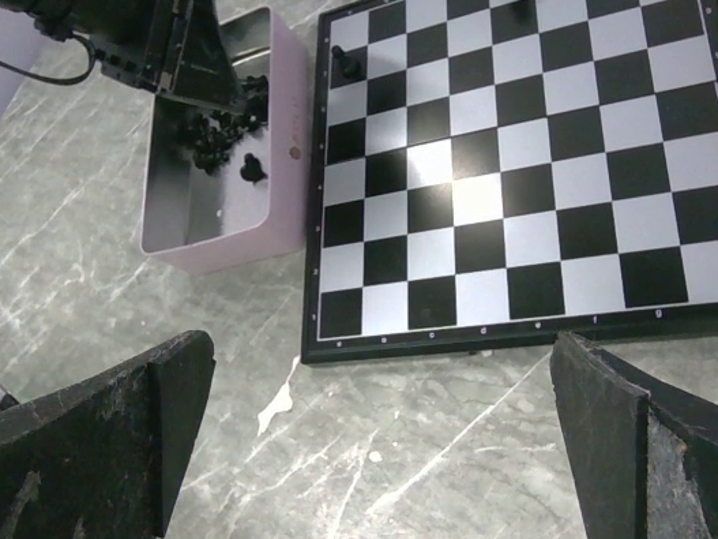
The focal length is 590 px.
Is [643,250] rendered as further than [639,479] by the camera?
Yes

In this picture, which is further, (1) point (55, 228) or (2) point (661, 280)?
(1) point (55, 228)

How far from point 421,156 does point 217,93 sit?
0.152 m

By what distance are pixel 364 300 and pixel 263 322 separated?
3.59 inches

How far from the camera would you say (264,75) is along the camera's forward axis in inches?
19.86

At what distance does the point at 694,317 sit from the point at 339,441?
0.222 metres

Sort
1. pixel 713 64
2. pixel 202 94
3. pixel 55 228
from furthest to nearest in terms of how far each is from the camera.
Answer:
pixel 55 228 > pixel 202 94 > pixel 713 64

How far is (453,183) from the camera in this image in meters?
0.378

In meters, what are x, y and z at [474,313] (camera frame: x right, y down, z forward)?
(0.069, 0.026, 0.346)

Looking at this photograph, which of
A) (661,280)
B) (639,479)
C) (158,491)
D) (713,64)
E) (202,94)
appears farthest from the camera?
(202,94)

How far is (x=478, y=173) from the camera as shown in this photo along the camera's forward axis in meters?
0.372

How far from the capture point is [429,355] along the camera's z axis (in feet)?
1.209

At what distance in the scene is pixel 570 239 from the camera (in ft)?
1.090

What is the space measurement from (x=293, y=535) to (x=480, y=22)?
0.364 meters

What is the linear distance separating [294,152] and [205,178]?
4.26 inches

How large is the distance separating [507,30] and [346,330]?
0.750 feet

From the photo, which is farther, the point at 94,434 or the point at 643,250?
the point at 643,250

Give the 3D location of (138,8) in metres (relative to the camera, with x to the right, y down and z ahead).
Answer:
(-0.130, -0.154, 0.358)

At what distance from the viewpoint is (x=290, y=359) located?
0.415 meters

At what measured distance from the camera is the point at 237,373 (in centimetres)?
43.4

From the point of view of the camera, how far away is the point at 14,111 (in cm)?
68.1

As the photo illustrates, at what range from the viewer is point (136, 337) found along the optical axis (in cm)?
49.0

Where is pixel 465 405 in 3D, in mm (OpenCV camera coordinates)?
(64, 81, 349)
